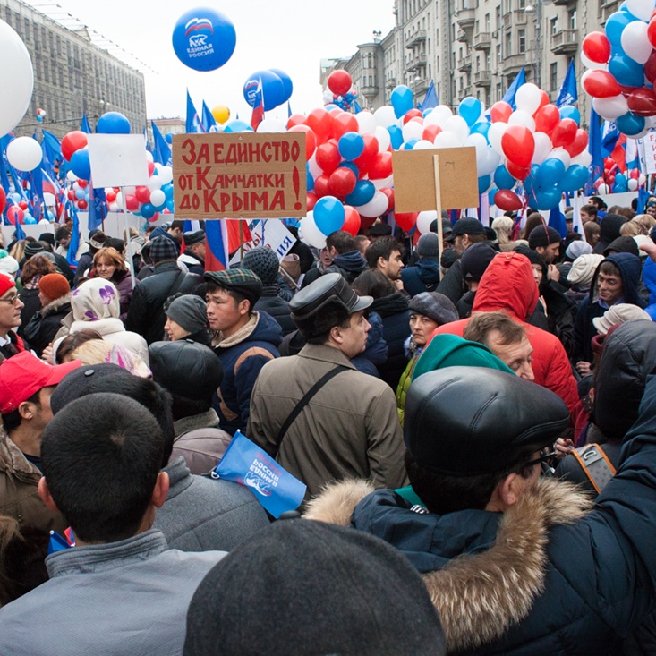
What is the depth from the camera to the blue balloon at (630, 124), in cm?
817.2
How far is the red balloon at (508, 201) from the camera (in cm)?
937.5
